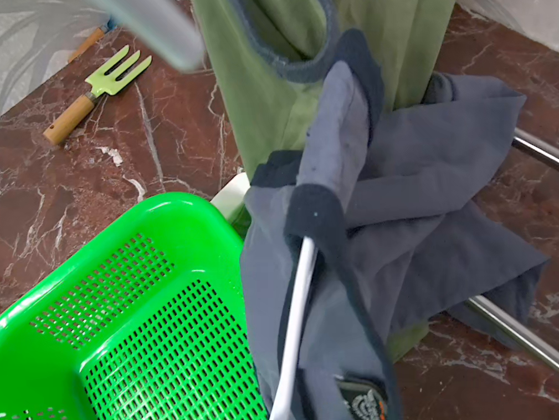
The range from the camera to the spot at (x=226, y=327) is 0.379 metres.
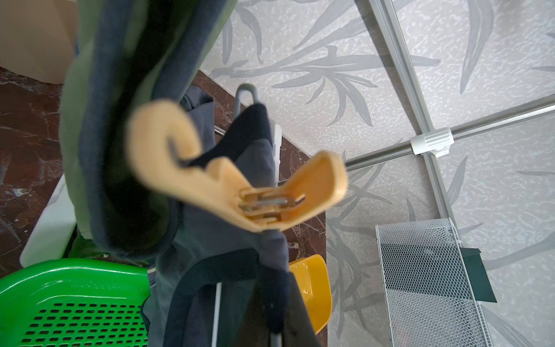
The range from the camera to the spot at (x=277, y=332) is 0.062 metres.
